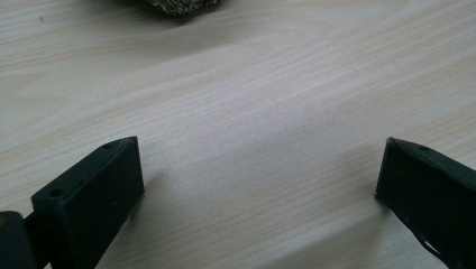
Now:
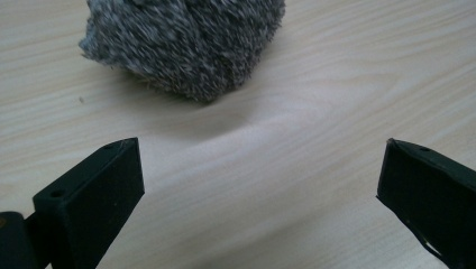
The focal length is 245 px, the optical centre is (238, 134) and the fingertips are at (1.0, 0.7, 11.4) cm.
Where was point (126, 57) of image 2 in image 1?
out of view
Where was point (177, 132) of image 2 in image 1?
[144, 50]
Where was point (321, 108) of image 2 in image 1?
[313, 28]
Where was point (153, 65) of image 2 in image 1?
out of view
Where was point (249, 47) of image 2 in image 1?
out of view
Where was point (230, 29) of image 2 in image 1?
out of view
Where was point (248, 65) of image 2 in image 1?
out of view
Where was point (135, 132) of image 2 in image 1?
[96, 50]
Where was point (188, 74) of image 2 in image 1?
out of view
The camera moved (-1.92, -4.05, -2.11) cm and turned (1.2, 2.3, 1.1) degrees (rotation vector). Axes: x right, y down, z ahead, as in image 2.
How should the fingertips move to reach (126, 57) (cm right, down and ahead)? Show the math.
Match in image 1: out of view, so can't triangulate
Estimated depth ≈ 12.0 cm
Right of the camera = (x - centre x) × depth / focal length = (126 - 238) × 12.0 / 245 = -5.5 cm
Down from the camera = (y - centre y) × depth / focal length = (57 - 134) × 12.0 / 245 = -3.8 cm
From the fingertips = (right, down, depth) - fingertips = (-5.5, -3.8, 12.0) - (1.0, 0.7, 11.4) = (-6.5, -4.5, 0.6) cm
Is that point where the fingertips would close? no
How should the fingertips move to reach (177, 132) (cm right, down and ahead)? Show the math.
Match in image 1: (144, 50)
Lens distortion: small
With the camera's turn undone = (144, 50) rotated by (-1.2, -2.3, -1.1) degrees = (132, 56)
Parallax in y = 56 - 132 = -76 px
Pixels from centre = 56 - 134 = -78 px
Depth = (focal length × move down - pixels from centre × move ahead) / parallax = (245 × (-4.05) - (-78) × (-2.11)) / (-76) = (-992.25 - 164.58) / (-76) = -1156.83 / (-76) = 15.2 cm
Right of the camera = (x - centre x) × depth / focal length = (177 - 238) × 15.2 / 245 = -3.8 cm
Down from the camera = (y - centre y) × depth / focal length = (132 - 134) × 15.2 / 245 = -0.1 cm
From the fingertips = (right, down, depth) - fingertips = (-3.8, -0.1, 15.2) - (1.0, 0.7, 11.4) = (-4.8, -0.8, 3.8) cm
Is that point where the fingertips would close? no
